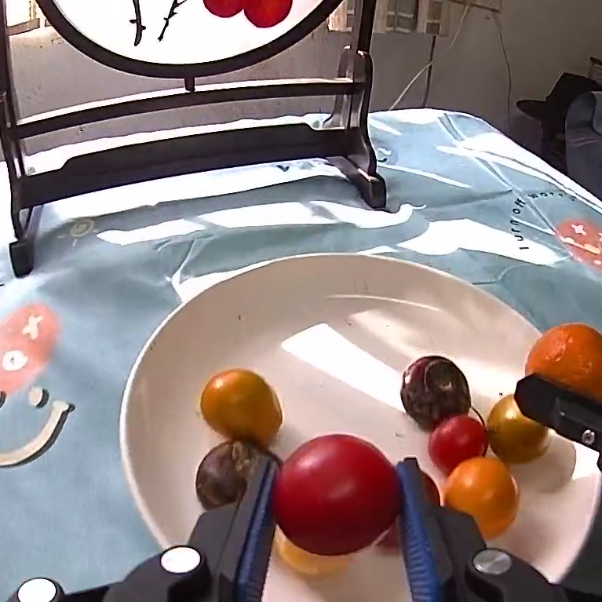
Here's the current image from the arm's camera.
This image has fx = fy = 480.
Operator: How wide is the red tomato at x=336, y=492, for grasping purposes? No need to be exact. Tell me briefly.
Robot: About 29 millimeters, judging by the image.
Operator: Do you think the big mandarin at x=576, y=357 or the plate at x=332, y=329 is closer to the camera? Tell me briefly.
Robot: The big mandarin is closest.
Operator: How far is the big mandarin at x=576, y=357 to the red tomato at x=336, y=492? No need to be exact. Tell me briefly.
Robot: Around 122 millimeters, point to point.
